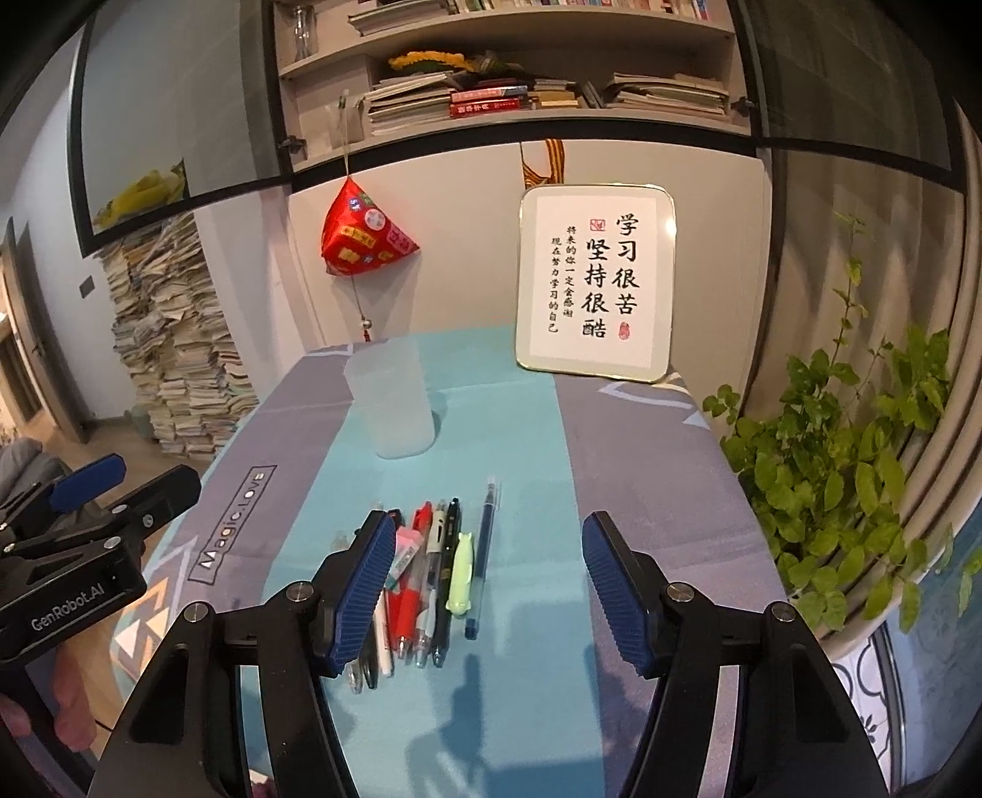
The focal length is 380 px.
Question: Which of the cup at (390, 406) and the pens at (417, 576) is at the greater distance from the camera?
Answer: The cup, I'd say.

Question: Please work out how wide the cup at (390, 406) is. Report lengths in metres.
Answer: It measures about 0.068 m.

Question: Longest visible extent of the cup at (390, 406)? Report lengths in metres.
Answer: Roughly 0.118 m at its longest.

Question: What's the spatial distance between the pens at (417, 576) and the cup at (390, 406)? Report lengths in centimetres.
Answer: About 15.4 cm apart.

